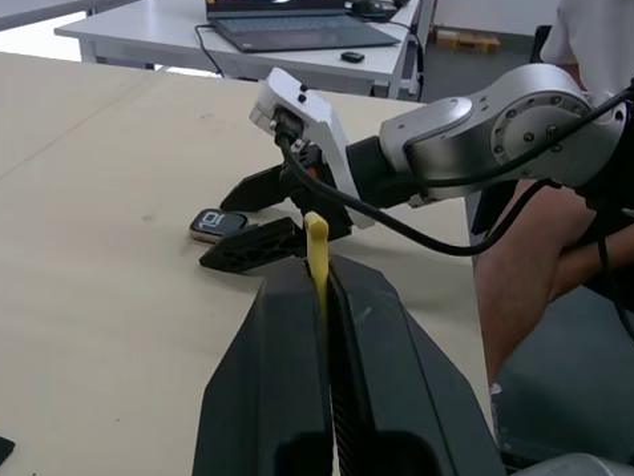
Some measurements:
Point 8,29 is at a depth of 112.5 centimetres.
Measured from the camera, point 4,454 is 22.4 centimetres away.
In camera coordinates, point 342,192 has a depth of 34.6 centimetres.
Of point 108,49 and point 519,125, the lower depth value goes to point 519,125.
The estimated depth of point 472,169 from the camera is 32.6 centimetres.
